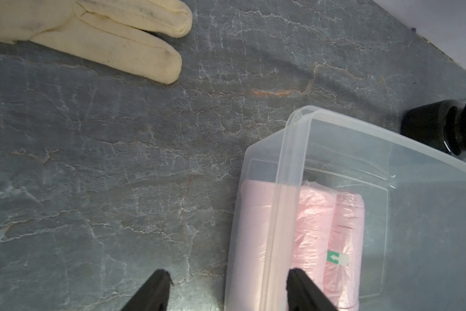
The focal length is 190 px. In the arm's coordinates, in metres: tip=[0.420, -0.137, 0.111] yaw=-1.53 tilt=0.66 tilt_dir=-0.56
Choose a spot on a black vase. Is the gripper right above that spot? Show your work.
Black vase: pixel (447, 125)
Going straight down, the gripper lands at: (184, 233)
Error right in the image ≈ 0.358 m
Error up in the image ≈ 0.118 m
Image right, in the arm's axes = (cos(yaw), sin(yaw)) = (cos(-1.53), sin(-1.53)) = (0.041, -0.999)
Image up, in the arm's axes = (-sin(yaw), cos(yaw)) = (0.999, 0.041)
Move = error right × image right + error up × image up = 0.358 × (0.041, -0.999) + 0.118 × (0.999, 0.041) = (0.133, -0.353) m
Goal = tip + move = (0.420, -0.137) + (0.133, -0.353) = (0.553, -0.490) m
Length of the move = √(0.133² + (-0.353)²) = 0.377 m
Lined up (within 0.02 m)? 0.377 ≥ 0.02, so no
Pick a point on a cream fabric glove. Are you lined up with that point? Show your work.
Cream fabric glove: pixel (91, 29)
Going straight down, the gripper lands at: (184, 233)
Error right in the image ≈ -0.076 m
Error up in the image ≈ 0.155 m
Image right, in the arm's axes = (cos(yaw), sin(yaw)) = (cos(-1.53), sin(-1.53)) = (0.041, -0.999)
Image up, in the arm's axes = (-sin(yaw), cos(yaw)) = (0.999, 0.041)
Move = error right × image right + error up × image up = -0.076 × (0.041, -0.999) + 0.155 × (0.999, 0.041) = (0.152, 0.082) m
Goal = tip + move = (0.420, -0.137) + (0.152, 0.082) = (0.572, -0.055) m
Length of the move = √(0.152² + 0.082²) = 0.173 m
Lined up (within 0.02 m)? 0.173 ≥ 0.02, so no
